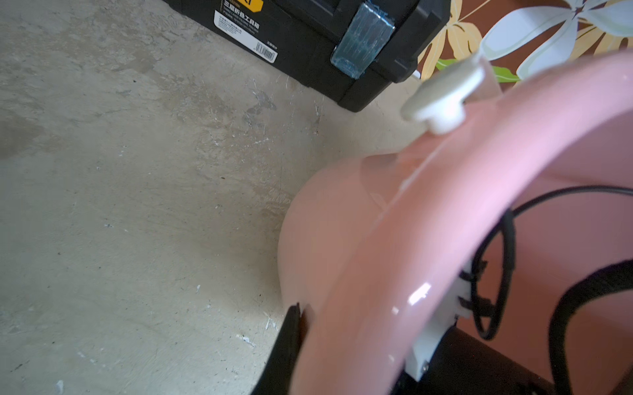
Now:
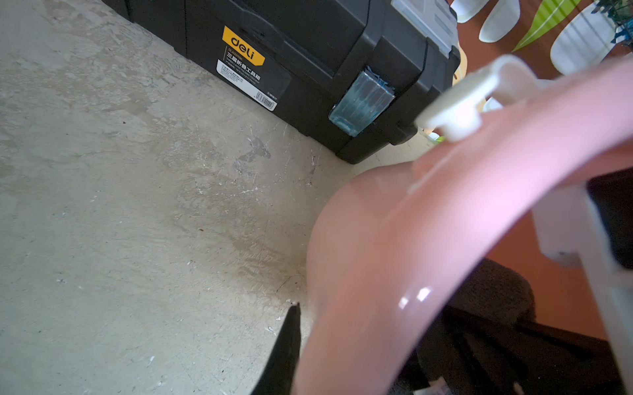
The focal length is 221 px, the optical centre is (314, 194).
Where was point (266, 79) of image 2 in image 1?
[265, 27]
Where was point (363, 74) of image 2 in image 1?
[363, 6]
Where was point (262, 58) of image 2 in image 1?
[260, 3]
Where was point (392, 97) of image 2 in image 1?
[392, 28]
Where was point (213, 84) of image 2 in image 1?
[212, 39]
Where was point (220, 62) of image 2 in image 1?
[217, 13]
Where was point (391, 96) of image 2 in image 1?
[392, 28]
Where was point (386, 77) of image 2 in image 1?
[385, 6]
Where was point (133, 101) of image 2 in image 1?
[138, 59]
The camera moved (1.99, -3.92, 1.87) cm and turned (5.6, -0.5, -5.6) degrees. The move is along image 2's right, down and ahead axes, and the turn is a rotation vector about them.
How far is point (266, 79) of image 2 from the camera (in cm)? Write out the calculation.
Match in image 1: (265, 27)
Lens distortion: small, but non-square pixels can throw off triangulation
Estimated depth ~ 28.0 cm
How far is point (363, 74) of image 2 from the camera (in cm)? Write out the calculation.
Match in image 1: (363, 6)
Lens distortion: small, but non-square pixels can throw off triangulation
Estimated depth ~ 23.0 cm
